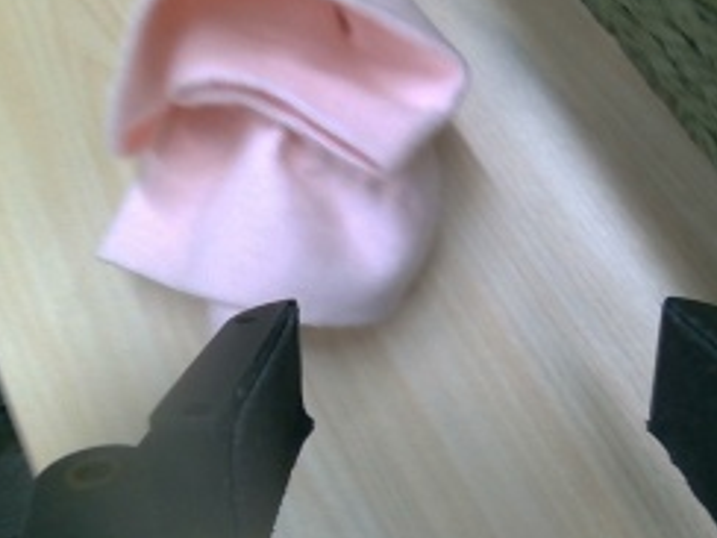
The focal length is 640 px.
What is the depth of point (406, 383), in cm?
16.4
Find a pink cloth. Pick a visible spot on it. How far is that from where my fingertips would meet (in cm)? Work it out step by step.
Where the fingertips would meet: pixel (472, 354), depth ≈ 11.2 cm
Pink cloth: pixel (292, 83), depth ≈ 15.2 cm
Forward = object depth − fingertip depth = 15.2 − 11.2 = 4.0 cm
Right of the fingertips ≈ -4.0 cm
Down from the fingertips ≈ -6.2 cm
Total distance = √(forward² + right² + down²) = √(4.0² + (-4.0)² + (-6.2)²) = 8.4 cm
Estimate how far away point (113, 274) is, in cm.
19.0
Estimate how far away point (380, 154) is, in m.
0.148
